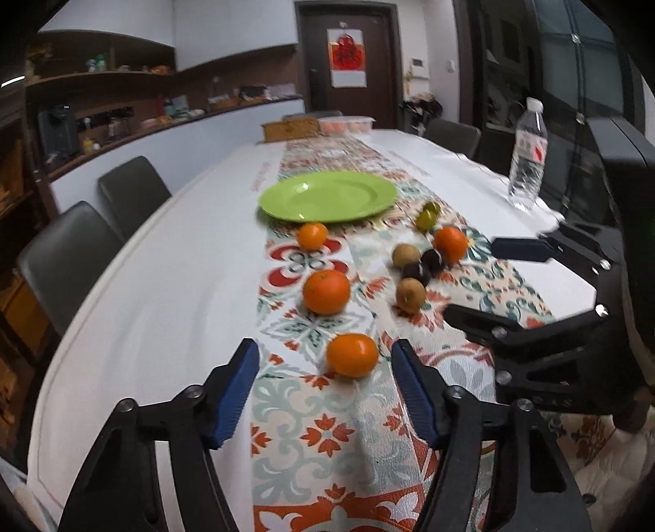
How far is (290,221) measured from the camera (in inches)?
13.96

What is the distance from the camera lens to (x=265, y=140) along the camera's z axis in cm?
102.3

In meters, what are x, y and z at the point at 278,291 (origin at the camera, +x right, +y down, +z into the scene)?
(-0.045, 0.014, 0.242)

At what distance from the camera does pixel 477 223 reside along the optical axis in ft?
1.061

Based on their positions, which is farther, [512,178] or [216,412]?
[512,178]

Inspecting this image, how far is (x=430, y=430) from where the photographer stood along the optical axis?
0.063m

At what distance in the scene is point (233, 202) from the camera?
45.0cm

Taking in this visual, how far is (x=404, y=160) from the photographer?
60.9 cm

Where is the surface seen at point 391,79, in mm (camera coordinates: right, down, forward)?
(680, -2017, 1904)

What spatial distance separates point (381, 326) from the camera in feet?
0.651

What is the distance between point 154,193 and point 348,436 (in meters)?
1.246

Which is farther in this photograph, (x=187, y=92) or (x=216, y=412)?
(x=187, y=92)

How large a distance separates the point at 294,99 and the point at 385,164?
5.427 ft

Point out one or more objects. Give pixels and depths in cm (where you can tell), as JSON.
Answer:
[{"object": "water bottle", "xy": [527, 157]}, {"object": "plastic tub", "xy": [345, 125], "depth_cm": 99.6}, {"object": "wooden box", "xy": [291, 128], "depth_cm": 99.9}, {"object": "green plate", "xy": [327, 195], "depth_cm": 40.9}, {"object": "patterned table runner", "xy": [327, 429], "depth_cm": 13.8}]

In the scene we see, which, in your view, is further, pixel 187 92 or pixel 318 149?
pixel 187 92

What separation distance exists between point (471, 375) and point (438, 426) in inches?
4.73

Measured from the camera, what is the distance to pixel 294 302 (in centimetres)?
22.9

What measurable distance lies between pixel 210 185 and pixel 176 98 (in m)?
2.082
